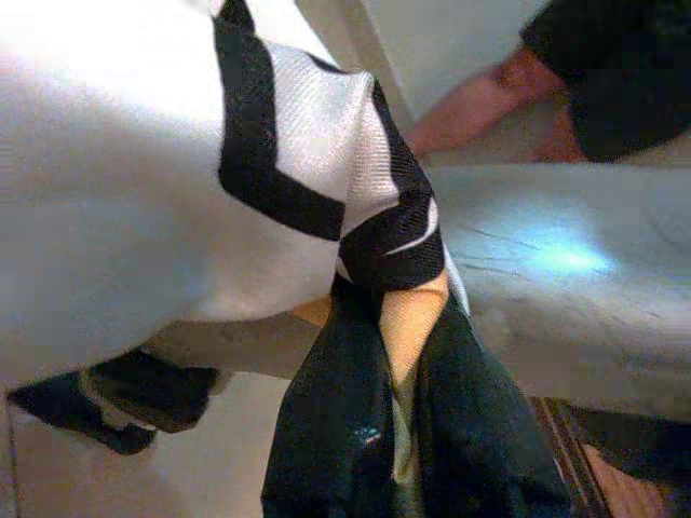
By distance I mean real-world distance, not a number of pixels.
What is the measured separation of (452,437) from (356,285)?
30 mm

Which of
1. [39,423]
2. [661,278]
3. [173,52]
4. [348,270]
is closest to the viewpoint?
[173,52]

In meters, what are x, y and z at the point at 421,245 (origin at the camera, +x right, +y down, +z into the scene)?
(0.012, -0.002, 0.072)

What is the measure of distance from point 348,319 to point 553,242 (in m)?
0.07

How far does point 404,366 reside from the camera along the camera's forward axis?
7.1cm

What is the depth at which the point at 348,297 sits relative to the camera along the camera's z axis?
7.9 centimetres

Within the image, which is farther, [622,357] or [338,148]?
[622,357]

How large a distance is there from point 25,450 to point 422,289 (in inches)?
23.43

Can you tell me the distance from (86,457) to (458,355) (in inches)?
24.10

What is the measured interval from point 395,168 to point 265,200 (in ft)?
0.07

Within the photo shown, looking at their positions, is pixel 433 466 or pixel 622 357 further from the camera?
pixel 622 357

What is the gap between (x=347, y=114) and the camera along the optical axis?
0.06 m

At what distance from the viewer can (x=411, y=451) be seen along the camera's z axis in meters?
0.07

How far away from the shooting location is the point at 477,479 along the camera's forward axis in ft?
0.19

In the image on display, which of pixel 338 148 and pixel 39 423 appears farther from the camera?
pixel 39 423

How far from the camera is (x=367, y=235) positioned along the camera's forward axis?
7.2 centimetres

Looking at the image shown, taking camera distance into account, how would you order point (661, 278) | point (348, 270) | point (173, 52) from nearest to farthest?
point (173, 52) → point (348, 270) → point (661, 278)

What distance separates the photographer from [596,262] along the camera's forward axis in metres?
0.11

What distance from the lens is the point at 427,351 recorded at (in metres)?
0.07

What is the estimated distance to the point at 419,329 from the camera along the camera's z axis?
0.239 feet

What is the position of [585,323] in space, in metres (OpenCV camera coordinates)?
(0.059, 0.016, 0.109)

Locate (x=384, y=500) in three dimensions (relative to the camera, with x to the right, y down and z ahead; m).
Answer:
(0.005, 0.036, 0.064)

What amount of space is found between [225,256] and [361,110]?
0.101 ft
